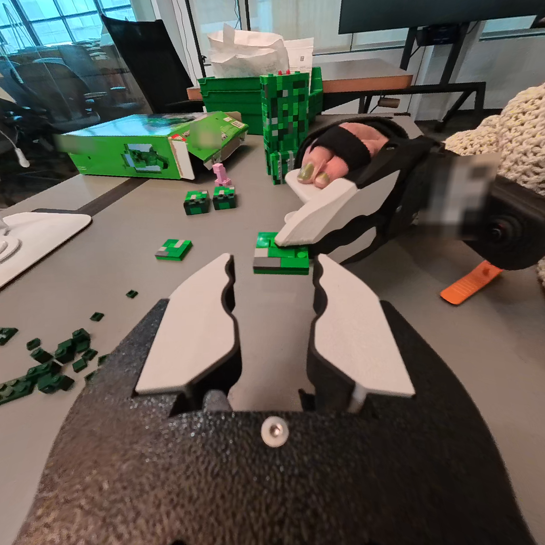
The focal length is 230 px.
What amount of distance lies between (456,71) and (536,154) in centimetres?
394.0

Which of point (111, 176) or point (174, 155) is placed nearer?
point (174, 155)

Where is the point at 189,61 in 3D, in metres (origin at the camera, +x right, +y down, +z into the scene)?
(-1.214, -3.072, 3.333)

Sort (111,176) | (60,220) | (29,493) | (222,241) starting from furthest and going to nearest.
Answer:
(111,176)
(60,220)
(222,241)
(29,493)

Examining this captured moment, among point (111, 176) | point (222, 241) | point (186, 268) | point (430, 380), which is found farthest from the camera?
point (111, 176)

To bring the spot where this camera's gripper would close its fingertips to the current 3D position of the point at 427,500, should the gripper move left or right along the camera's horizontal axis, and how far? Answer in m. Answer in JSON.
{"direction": "right", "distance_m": 0.027}

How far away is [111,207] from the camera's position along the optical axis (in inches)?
15.09

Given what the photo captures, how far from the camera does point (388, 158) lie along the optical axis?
0.134 m

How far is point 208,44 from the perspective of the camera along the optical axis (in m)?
3.429

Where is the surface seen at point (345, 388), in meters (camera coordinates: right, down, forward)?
(0.021, 0.033, 0.065)

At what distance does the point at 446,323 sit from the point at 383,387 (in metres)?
0.167

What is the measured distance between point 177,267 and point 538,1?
3.262 metres

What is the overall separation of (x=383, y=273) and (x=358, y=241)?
0.255 feet

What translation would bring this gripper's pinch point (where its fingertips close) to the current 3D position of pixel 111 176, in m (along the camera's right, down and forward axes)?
(-0.346, -0.198, 0.347)

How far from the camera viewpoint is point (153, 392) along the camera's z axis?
6.1 cm

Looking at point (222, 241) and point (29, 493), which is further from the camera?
point (222, 241)

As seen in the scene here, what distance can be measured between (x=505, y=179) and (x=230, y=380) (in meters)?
0.217

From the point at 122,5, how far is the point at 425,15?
4070mm

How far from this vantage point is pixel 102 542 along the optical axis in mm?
36

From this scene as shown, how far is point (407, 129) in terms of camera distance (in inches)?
22.96

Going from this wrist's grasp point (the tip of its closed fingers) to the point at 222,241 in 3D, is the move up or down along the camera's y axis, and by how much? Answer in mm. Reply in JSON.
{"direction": "up", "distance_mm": 30}

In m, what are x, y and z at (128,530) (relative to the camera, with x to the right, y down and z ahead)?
(-0.024, 0.042, 0.037)

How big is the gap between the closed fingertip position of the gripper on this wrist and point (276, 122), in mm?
304

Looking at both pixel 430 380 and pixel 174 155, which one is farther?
pixel 174 155

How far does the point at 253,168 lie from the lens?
0.474 meters

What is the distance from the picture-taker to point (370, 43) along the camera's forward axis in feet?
9.987

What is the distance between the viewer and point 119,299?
9.04 inches
